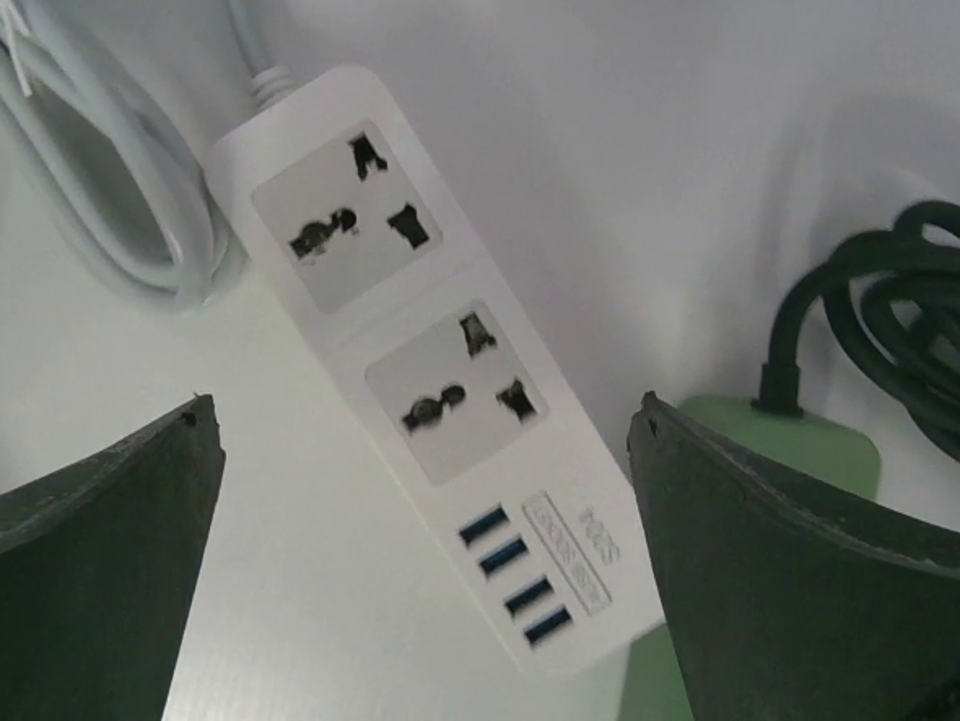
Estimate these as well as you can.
Left/right offset of the white power strip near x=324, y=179 with respect to the end effector, in inches? Round it. Answer: About 1 inch left.
Along the approach direction, how far is the white power strip past the fingertips, in inches? Round it. Answer: About 2 inches.
